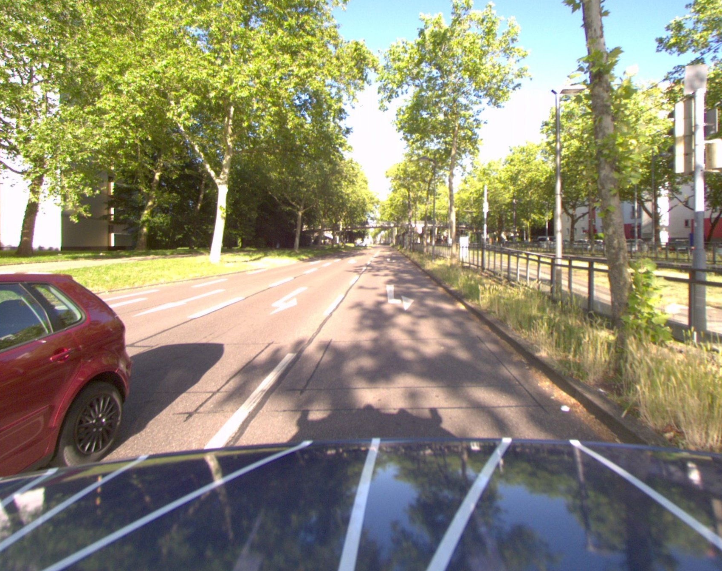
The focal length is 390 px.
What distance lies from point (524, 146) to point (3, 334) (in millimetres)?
43838

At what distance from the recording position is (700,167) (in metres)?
5.14

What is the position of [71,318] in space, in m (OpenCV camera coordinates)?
(-2.16, 0.23, 3.01)

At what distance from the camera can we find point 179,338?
754 cm

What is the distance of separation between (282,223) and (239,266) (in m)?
35.1

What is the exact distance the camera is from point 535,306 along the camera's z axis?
7487mm

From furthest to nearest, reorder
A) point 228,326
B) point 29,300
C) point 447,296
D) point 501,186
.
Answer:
point 501,186 → point 447,296 → point 228,326 → point 29,300

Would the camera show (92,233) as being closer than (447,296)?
No

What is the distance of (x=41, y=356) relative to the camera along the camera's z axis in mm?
2704

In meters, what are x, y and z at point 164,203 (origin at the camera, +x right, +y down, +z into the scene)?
(-16.31, -6.80, 32.01)

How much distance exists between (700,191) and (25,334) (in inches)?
298

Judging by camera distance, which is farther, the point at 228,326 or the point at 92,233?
the point at 92,233

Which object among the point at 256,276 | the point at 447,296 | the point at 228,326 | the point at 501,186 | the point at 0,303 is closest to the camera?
the point at 0,303

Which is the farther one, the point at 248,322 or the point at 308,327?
the point at 248,322

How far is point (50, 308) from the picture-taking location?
9.48 ft

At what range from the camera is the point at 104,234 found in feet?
137

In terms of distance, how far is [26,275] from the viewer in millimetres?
14061

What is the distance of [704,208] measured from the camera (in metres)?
5.16

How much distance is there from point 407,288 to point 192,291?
7781mm

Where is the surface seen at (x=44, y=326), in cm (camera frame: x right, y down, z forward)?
(-216, 27, 276)

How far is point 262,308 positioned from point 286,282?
6242 millimetres

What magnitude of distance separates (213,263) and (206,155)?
9.23m

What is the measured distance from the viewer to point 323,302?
11.2m
